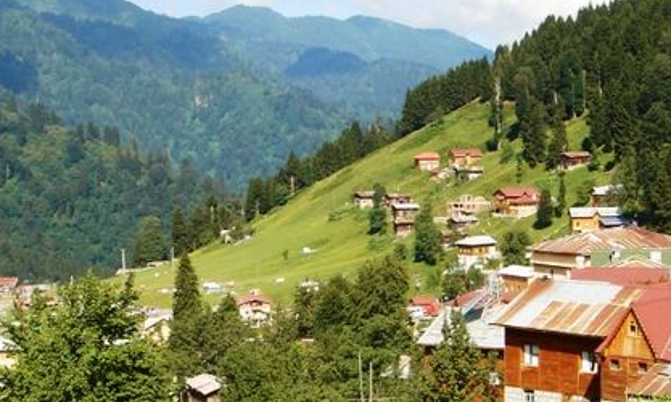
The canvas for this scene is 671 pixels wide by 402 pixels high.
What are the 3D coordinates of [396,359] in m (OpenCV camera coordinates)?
(4.59, 11.90, 75.96)

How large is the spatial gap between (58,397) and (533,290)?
23441mm

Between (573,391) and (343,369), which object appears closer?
(573,391)

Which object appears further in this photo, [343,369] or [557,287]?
[343,369]

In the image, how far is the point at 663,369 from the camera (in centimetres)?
3784

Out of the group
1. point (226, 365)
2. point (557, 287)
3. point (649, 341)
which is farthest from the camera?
point (226, 365)

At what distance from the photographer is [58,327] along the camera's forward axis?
47.5 metres

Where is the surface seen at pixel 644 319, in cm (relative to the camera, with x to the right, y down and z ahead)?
(1249, 478, 4055)

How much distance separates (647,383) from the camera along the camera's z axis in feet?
120

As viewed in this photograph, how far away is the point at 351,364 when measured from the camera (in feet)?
248

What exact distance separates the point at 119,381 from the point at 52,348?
3374 mm

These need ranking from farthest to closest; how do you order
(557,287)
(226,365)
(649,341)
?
(226,365), (557,287), (649,341)

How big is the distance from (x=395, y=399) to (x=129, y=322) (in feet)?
46.5

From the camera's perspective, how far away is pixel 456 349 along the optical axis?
41553 mm

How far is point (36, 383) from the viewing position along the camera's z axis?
4619cm

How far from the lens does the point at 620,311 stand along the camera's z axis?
4313 centimetres

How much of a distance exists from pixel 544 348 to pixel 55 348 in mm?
22052

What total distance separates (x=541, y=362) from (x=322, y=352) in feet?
113

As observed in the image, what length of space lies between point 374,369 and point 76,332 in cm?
3307

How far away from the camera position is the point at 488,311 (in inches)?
2853

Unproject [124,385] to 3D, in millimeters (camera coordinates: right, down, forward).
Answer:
(-9611, 8444, 46943)

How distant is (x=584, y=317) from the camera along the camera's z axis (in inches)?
1743

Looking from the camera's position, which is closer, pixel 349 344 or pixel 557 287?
pixel 557 287
